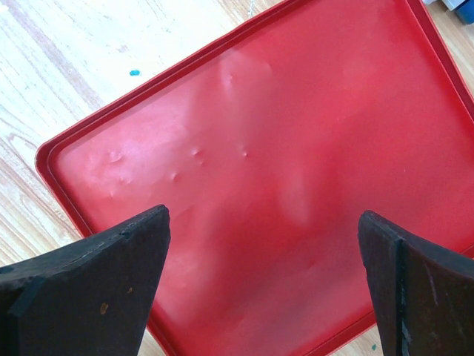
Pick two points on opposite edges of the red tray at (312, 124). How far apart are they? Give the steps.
Actual span ≈ 20.3 cm
Opposite edges: (206, 47), (371, 324)
Apparent span = √((371 − 206)² + (324 − 47)²) = 322 px
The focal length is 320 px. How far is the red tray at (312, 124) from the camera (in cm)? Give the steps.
Distance from the camera = focal length × actual span ÷ apparent span = 320 × 20.3 ÷ 322 = 20.2 cm
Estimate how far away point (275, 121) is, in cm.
19.9
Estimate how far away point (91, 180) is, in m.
0.192
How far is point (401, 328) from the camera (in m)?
0.096
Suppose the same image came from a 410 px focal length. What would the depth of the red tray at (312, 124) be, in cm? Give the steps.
Distance from the camera = focal length × actual span ÷ apparent span = 410 × 20.3 ÷ 322 = 25.8 cm
